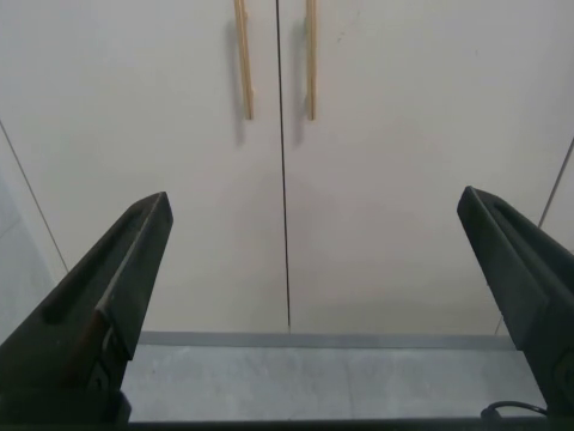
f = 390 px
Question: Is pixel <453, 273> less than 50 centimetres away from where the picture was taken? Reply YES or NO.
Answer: NO

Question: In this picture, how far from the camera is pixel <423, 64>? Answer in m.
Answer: It's about 0.485 metres away.

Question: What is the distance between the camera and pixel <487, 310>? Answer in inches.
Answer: Roughly 28.4 inches.

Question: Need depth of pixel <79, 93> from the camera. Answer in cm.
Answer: 52.4 centimetres, roughly.

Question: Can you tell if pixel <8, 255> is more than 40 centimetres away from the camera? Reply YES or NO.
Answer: YES

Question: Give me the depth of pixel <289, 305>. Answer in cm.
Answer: Looks like 73.6 centimetres.

